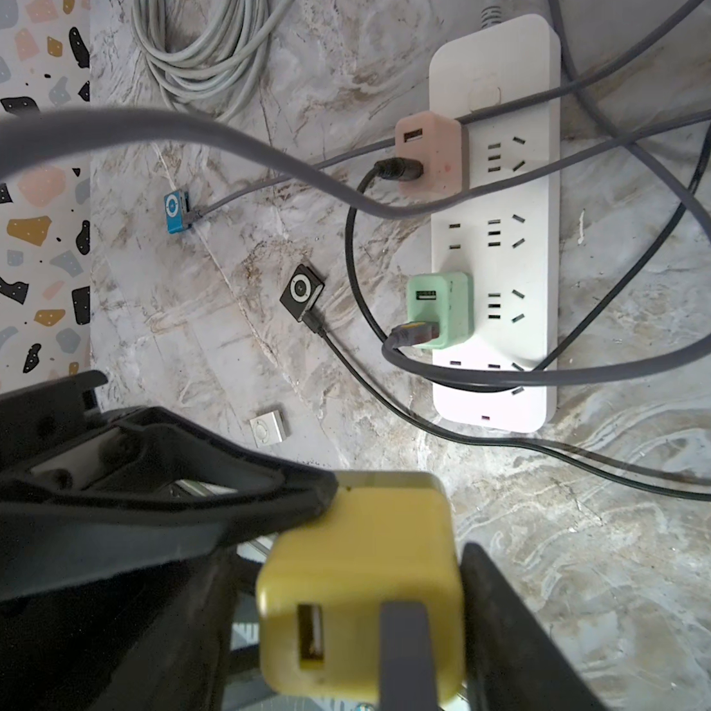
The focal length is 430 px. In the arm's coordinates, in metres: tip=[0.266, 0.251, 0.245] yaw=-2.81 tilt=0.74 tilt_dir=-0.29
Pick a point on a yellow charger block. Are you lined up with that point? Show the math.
Yellow charger block: at (373, 554)
Where the gripper would land if it went straight down: (551, 396)
Gap right in the image ≈ 0.007 m, ignoring height (the point only appears left of the landing spot because of the viewpoint)
Gap up in the image ≈ 0.006 m, ignoring height (the point only appears below the landing spot because of the viewpoint)
Image right, in the arm's axes = (cos(yaw), sin(yaw)) = (cos(-2.81), sin(-2.81)) = (-0.946, -0.326)
Image up, in the arm's axes = (-sin(yaw), cos(yaw)) = (0.326, -0.946)
Move = gap right × image right + gap up × image up = 0.007 × (-0.946, -0.326) + 0.006 × (0.326, -0.946) = (-0.005, -0.008) m
New position = tip + move = (0.266, 0.251) + (-0.005, -0.008) = (0.261, 0.243) m
Length of the move = √((-0.005)² + (-0.008)²) = 0.009 m
Lined up (within 0.02 m)? 0.009 < 0.02, so yes
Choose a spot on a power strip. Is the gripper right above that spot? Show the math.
Power strip: at (497, 235)
Where the gripper would land if it went straight down: (551, 396)
Gap right in the image ≈ -0.031 m
Gap up in the image ≈ 0.090 m
Image right, in the arm's axes = (cos(yaw), sin(yaw)) = (cos(-2.81), sin(-2.81)) = (-0.946, -0.326)
Image up, in the arm's axes = (-sin(yaw), cos(yaw)) = (0.326, -0.946)
Move = gap right × image right + gap up × image up = -0.031 × (-0.946, -0.326) + 0.090 × (0.326, -0.946) = (0.059, -0.075) m
New position = tip + move = (0.266, 0.251) + (0.059, -0.075) = (0.325, 0.176) m
Length of the move = √(0.059² + (-0.075)²) = 0.095 m
Lined up (within 0.02 m)? 0.095 ≥ 0.02, so no
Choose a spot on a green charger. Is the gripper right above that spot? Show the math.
Green charger: at (437, 294)
Where the gripper would land if it went straight down: (551, 396)
Gap right in the image ≈ -0.050 m
Gap up in the image ≈ 0.056 m
Image right, in the arm's axes = (cos(yaw), sin(yaw)) = (cos(-2.81), sin(-2.81)) = (-0.946, -0.326)
Image up, in the arm's axes = (-sin(yaw), cos(yaw)) = (0.326, -0.946)
Move = gap right × image right + gap up × image up = -0.050 × (-0.946, -0.326) + 0.056 × (0.326, -0.946) = (0.066, -0.037) m
New position = tip + move = (0.266, 0.251) + (0.066, -0.037) = (0.332, 0.214) m
Length of the move = √(0.066² + (-0.037)²) = 0.076 m
Lined up (within 0.02 m)? 0.076 ≥ 0.02, so no
